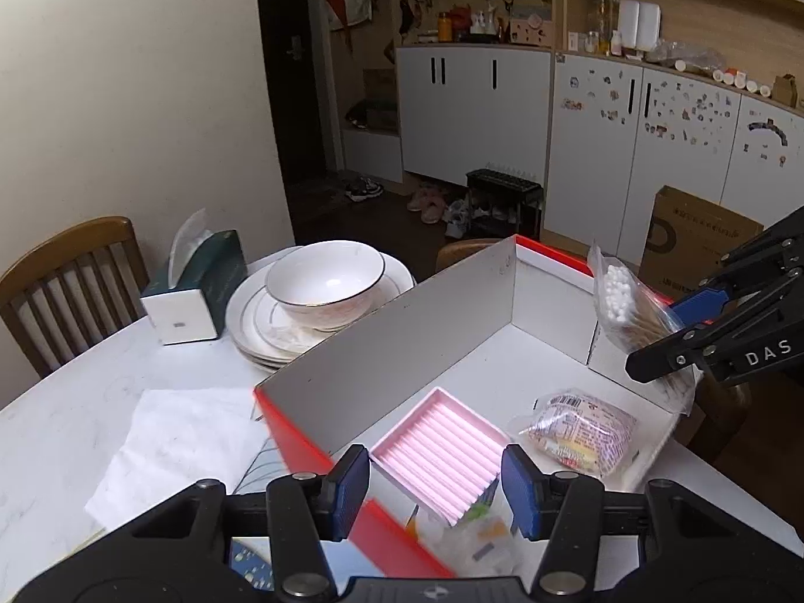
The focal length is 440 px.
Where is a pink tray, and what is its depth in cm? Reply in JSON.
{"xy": [440, 452], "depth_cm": 16.3}
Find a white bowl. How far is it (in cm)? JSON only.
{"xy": [323, 283], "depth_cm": 44.0}
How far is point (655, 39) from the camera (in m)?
1.384
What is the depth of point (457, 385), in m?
0.411
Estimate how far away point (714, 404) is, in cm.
40.0
